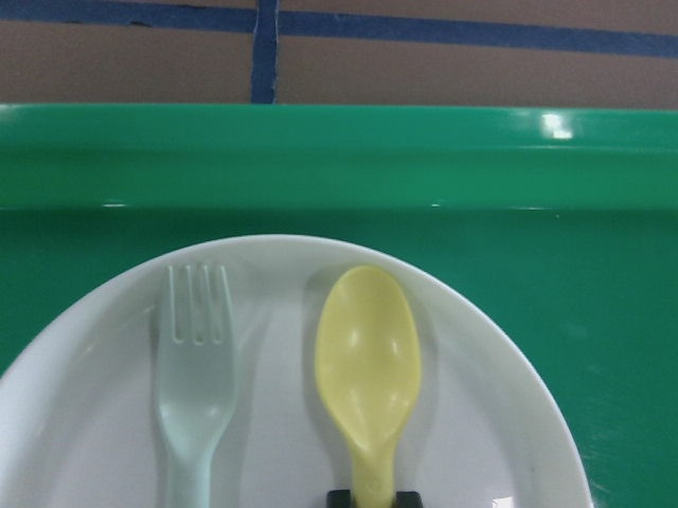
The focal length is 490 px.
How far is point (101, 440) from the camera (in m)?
0.152
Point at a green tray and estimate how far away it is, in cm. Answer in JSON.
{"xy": [540, 211], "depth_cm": 17.8}
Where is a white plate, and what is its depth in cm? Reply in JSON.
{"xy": [485, 443], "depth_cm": 15.7}
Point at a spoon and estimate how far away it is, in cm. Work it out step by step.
Location: (368, 364)
Opposite edges: (317, 386), (418, 386)
Apparent size = 418 - 317 = 101 px
Real size ≈ 3.1 cm
Distance = focal length × real size / apparent size = 490 × 3.1 / 101 = 15.0 cm
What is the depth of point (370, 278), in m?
0.154
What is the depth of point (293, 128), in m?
0.146
